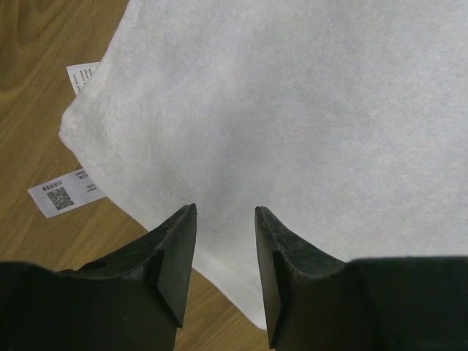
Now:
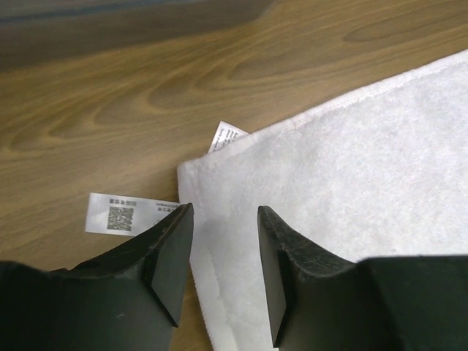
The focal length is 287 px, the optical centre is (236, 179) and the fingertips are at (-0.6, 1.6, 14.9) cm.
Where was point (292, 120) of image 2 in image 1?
[126, 16]
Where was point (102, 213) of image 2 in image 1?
[46, 200]
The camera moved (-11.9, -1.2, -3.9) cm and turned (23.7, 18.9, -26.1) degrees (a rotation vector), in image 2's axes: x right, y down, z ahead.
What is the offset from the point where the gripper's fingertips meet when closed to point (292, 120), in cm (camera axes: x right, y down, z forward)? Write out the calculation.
Same point in image 1: (126, 16)
Lens distortion: small
Without the rotation = (126, 16) rotated by (-23.7, -18.9, 26.1) degrees = (93, 85)
Shift in x = 93 - 292 = -199 px
Pixels from centre = 93 - 236 = -143 px
Depth = (focal length * move right - pixels from centre * move ahead) / shift = (287 * (-11.9) - (-143) * (-3.9)) / (-199) = (-3415.3 - 557.7) / (-199) = -3973 / (-199) = 20.0 cm
Right of the camera = (x - centre x) * depth / focal length = (292 - 236) * 20.0 / 287 = 3.9 cm
Down from the camera = (y - centre y) * depth / focal length = (120 - 179) * 20.0 / 287 = -4.1 cm
From the fingertips = (right, down, depth) - fingertips = (3.9, -4.1, 20.0) - (-0.6, 1.6, 14.9) = (4.5, -5.7, 5.1) cm
Between the fingers? no
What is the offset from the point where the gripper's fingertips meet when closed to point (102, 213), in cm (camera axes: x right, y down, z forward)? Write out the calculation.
Same point in image 1: (46, 200)
Lens distortion: small
Without the rotation = (46, 200) rotated by (-23.7, -18.9, 26.1) degrees = (-172, 199)
Shift in x = -172 - 102 = -274 px
Pixels from centre = -172 - 236 = -408 px
Depth = (focal length * move right - pixels from centre * move ahead) / shift = (287 * (-11.9) - (-408) * (-3.9)) / (-274) = (-3415.3 - 1591.2) / (-274) = -5006.5 / (-274) = 18.3 cm
Right of the camera = (x - centre x) * depth / focal length = (102 - 236) * 18.3 / 287 = -8.5 cm
Down from the camera = (y - centre y) * depth / focal length = (213 - 179) * 18.3 / 287 = 2.2 cm
From the fingertips = (right, down, depth) - fingertips = (-8.5, 2.2, 18.3) - (-0.6, 1.6, 14.9) = (-7.9, 0.6, 3.4) cm
Between the fingers? no
